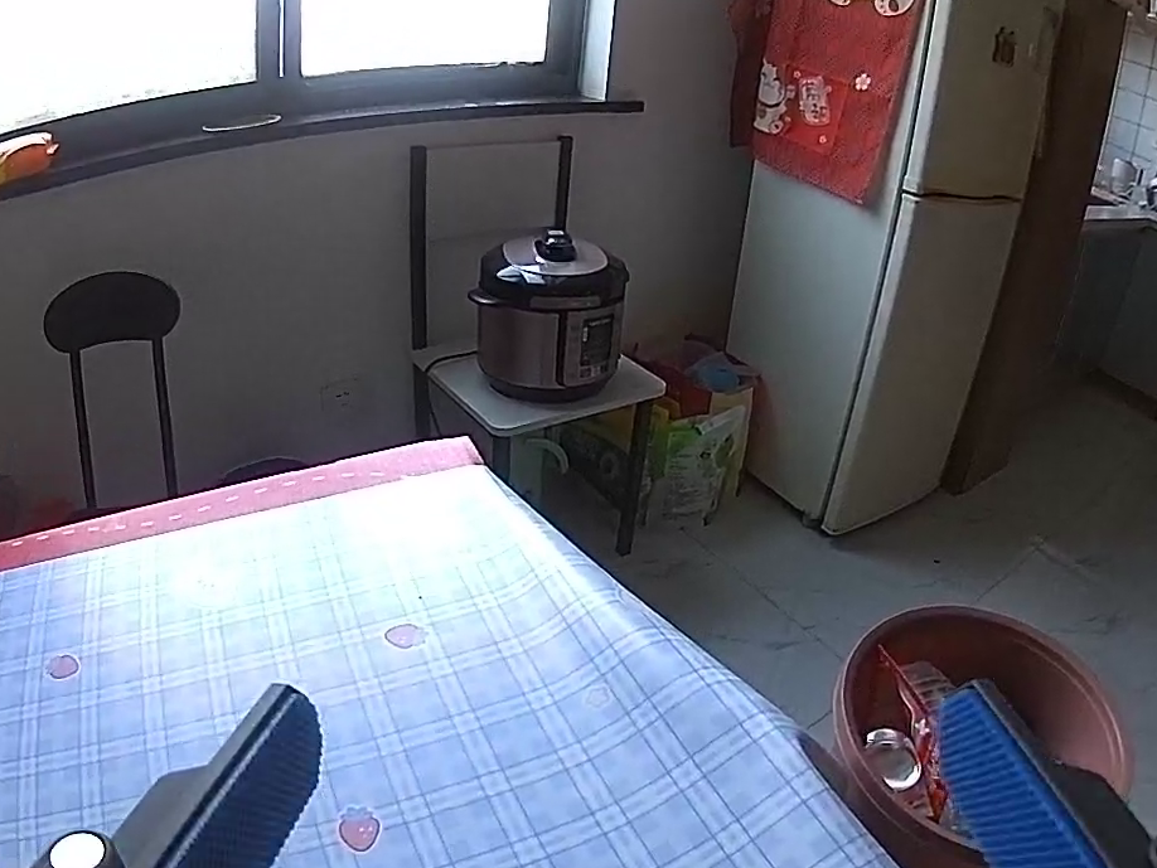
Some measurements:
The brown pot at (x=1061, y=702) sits 59.9cm from the camera.
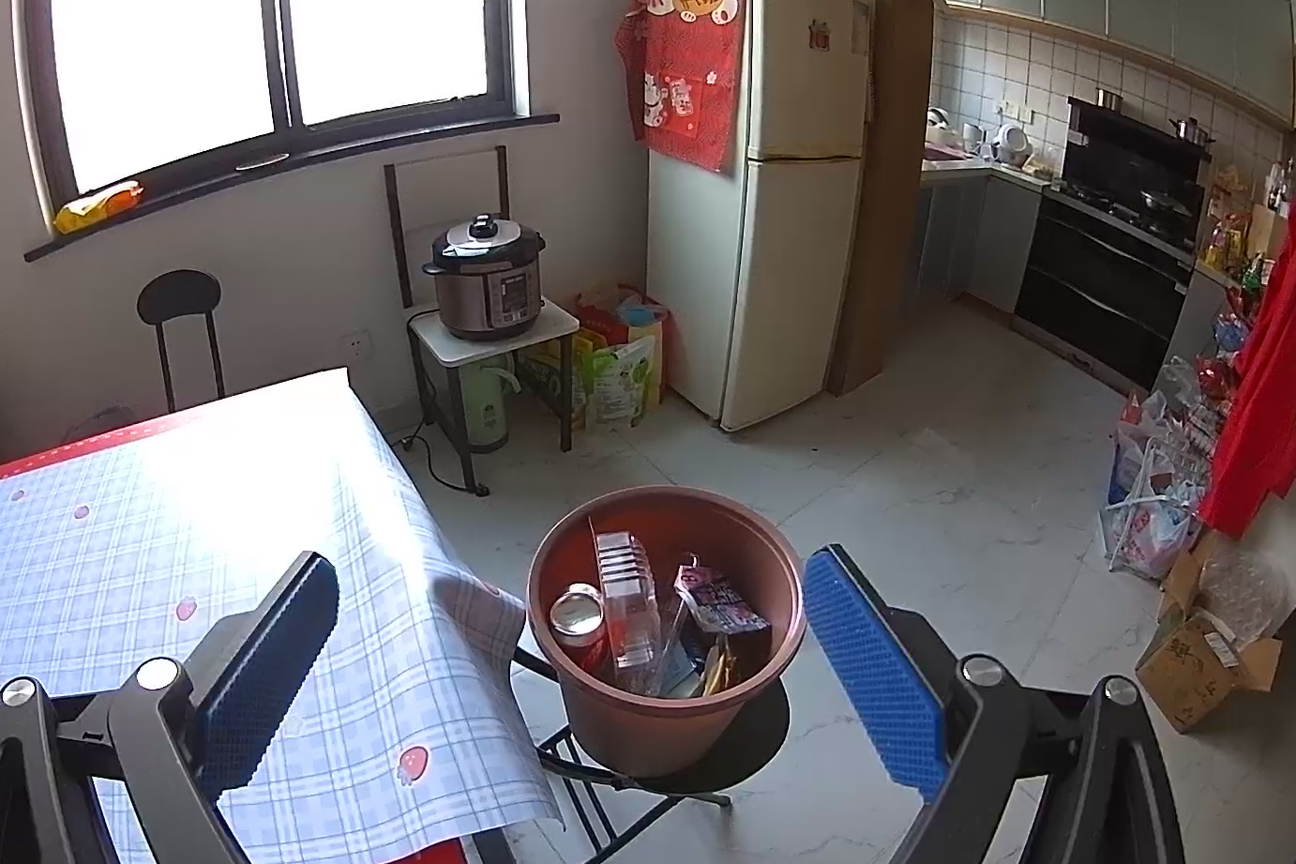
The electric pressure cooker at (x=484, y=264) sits 133.7cm from the camera.
